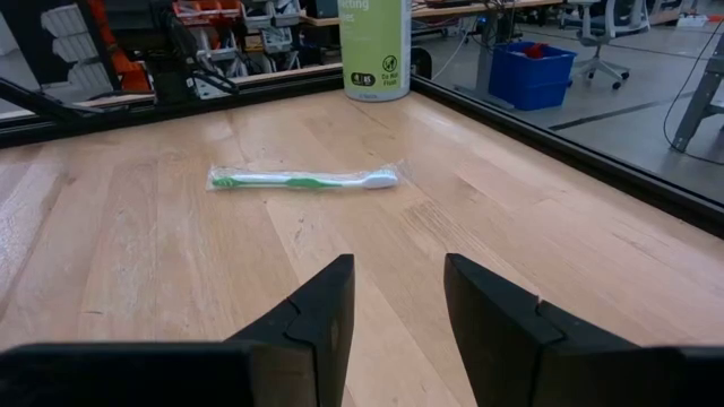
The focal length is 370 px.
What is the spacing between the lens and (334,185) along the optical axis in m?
0.362

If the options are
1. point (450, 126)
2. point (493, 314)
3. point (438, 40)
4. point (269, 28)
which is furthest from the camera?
point (438, 40)

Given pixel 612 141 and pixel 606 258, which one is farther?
pixel 612 141

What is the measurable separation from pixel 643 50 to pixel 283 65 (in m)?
4.187

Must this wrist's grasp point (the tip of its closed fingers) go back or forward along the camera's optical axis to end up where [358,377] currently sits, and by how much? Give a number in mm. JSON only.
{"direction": "forward", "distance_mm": 88}

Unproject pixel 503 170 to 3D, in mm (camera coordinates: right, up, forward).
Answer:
(146, 36, 377)

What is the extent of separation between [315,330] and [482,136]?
0.430 metres

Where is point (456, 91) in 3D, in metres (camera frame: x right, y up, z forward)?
(0.139, 0.170, 0.545)

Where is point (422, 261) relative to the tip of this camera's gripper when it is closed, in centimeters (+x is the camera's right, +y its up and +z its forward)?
(3.3, -2.4, 16.1)

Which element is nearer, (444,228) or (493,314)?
(493,314)

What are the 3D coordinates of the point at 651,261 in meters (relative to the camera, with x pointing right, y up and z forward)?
(0.207, -0.041, 0.260)

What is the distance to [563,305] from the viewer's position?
0.231 meters

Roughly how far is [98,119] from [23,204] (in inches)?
7.55

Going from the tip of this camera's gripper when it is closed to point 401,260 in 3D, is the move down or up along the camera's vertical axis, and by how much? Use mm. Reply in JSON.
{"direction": "down", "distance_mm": 23}

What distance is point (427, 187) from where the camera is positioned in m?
0.356

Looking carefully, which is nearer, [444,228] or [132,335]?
[132,335]

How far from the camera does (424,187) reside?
35.6cm

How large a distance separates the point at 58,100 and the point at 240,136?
0.258 m

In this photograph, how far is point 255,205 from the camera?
1.119 feet

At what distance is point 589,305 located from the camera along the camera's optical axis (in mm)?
230

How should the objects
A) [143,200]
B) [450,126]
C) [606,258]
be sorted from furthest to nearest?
[450,126] → [143,200] → [606,258]

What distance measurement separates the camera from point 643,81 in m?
3.144

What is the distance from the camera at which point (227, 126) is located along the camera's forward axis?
51.0 centimetres

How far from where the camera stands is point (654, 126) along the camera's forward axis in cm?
239.3

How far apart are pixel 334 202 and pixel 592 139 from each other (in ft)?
8.008

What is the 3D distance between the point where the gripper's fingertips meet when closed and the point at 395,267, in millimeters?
159

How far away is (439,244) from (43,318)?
0.278m
